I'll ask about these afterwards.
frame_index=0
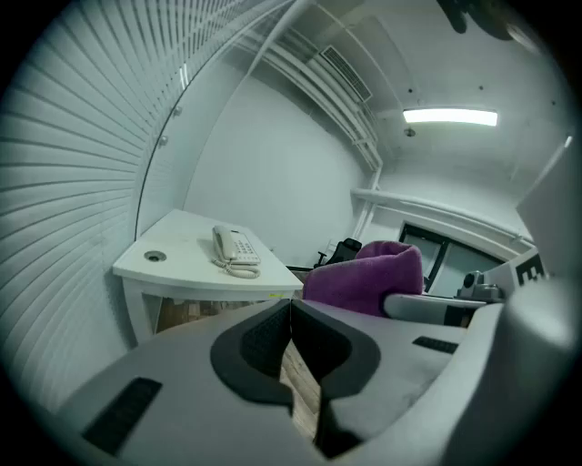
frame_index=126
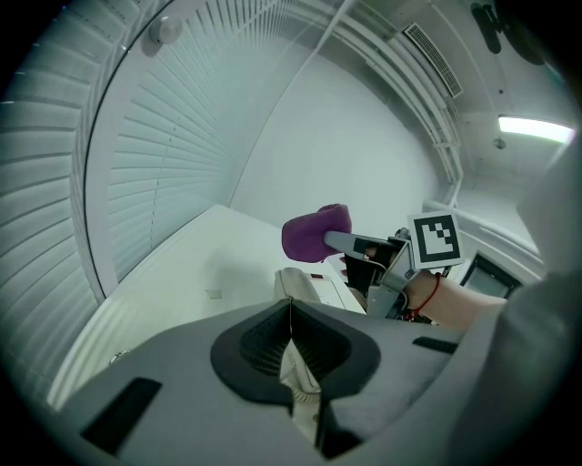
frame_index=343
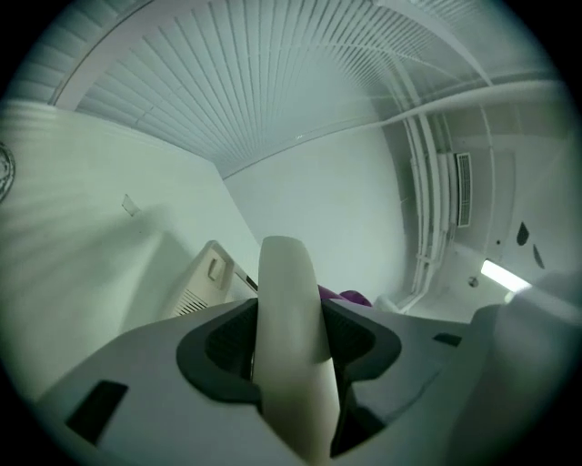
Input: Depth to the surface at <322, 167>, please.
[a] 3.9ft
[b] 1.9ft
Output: [a]
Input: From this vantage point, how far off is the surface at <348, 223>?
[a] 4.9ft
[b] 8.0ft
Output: [a]
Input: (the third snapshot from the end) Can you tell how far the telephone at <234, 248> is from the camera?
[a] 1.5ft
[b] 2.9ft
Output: [a]
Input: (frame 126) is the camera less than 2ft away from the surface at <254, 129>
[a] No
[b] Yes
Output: [a]
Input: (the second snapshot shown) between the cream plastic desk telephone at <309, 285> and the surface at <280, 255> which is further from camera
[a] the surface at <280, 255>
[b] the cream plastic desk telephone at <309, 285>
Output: [a]
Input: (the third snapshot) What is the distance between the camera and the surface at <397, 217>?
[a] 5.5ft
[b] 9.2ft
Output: [a]
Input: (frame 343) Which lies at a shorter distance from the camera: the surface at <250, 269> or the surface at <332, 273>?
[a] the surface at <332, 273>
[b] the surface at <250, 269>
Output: [b]
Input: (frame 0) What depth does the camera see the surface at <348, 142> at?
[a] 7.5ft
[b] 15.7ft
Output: [a]
